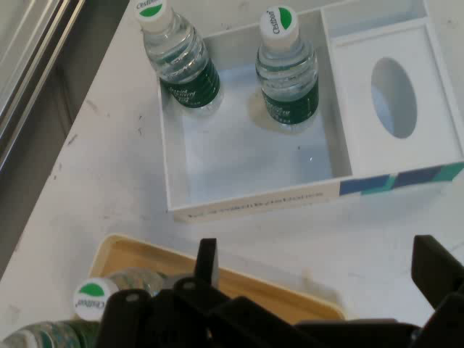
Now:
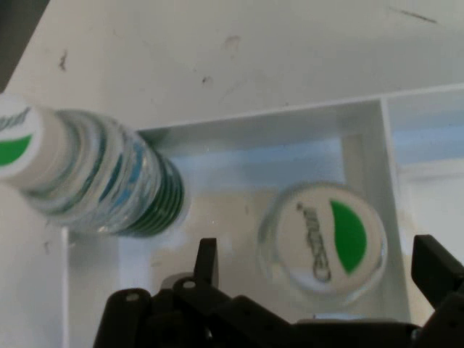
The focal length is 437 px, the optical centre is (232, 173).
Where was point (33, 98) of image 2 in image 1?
[126, 51]
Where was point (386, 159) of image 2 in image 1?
[326, 40]
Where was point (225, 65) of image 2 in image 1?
[240, 19]
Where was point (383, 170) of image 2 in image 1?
[326, 48]
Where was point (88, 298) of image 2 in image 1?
[171, 135]
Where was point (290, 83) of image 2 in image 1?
hidden
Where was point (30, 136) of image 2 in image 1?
[160, 4]
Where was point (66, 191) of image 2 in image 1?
[170, 39]
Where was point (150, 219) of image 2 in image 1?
[203, 81]
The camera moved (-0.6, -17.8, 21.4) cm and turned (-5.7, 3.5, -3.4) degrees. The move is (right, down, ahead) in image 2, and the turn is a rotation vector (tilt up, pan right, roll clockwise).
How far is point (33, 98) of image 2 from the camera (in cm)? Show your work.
Same point in image 1: (126, 51)
Lens distortion: small
Corrected for the turn = (126, 51) rotated by (5.7, -3.5, 3.4) degrees = (102, -7)
Shift in y = -7 - 98 = -105 px
Pixels from centre = -7 - 173 = -180 px
Depth = (focal length * move down - pixels from centre * move ahead) / shift = (437 * (-17.8) - (-180) * 21.4) / (-105) = (-7778.6 - (-3852)) / (-105) = -3926.6 / (-105) = 37.4 cm
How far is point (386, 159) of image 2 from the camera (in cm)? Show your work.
Same point in image 1: (326, 40)
Lens distortion: small
Corrected for the turn = (326, 40) rotated by (5.7, -3.5, 3.4) degrees = (310, -2)
Shift in y = -2 - 159 = -161 px
Pixels from centre = -2 - 173 = -175 px
Depth = (focal length * move down - pixels from centre * move ahead) / shift = (437 * (-17.8) - (-175) * 21.4) / (-161) = (-7778.6 - (-3745)) / (-161) = -4033.6 / (-161) = 25.1 cm
